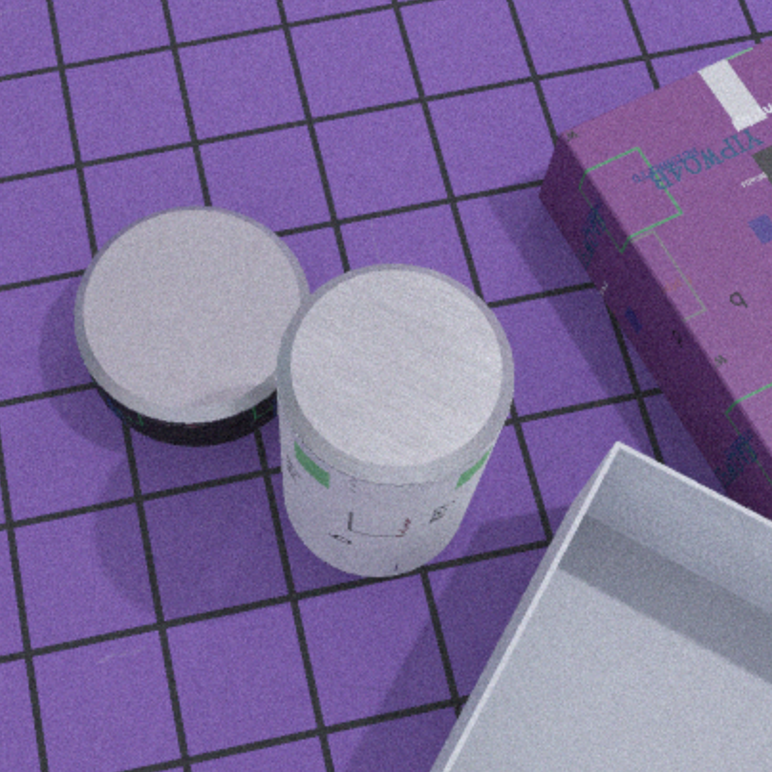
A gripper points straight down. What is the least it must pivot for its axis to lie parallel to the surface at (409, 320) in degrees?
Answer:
90°
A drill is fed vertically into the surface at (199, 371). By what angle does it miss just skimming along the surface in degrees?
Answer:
90°
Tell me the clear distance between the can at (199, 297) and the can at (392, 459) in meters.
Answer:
0.012 meters
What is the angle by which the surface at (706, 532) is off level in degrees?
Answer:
90°
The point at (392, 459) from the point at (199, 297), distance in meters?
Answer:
0.138 meters
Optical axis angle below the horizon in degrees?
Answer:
69°
